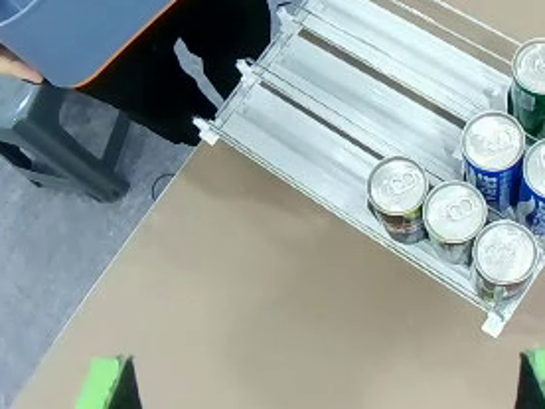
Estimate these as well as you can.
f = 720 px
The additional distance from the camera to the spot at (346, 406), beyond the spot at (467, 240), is eleven centimetres.
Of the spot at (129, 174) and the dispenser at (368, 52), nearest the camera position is the dispenser at (368, 52).
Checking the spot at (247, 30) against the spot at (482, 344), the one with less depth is the spot at (482, 344).
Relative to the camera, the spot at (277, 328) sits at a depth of seventy centimetres.
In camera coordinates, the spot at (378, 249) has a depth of sixty-nine centimetres.
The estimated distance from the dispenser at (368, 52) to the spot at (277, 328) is thirty-one centimetres.
